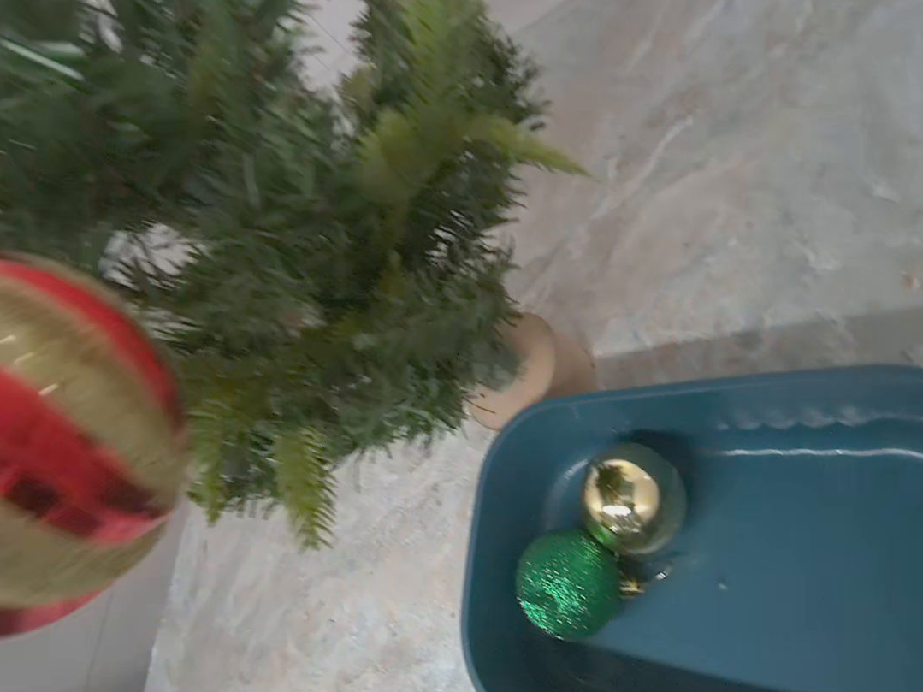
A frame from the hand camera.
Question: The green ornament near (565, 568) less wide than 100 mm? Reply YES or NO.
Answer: YES

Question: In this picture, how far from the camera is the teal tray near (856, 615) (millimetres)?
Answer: about 263 mm

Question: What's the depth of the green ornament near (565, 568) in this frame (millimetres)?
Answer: about 309 mm

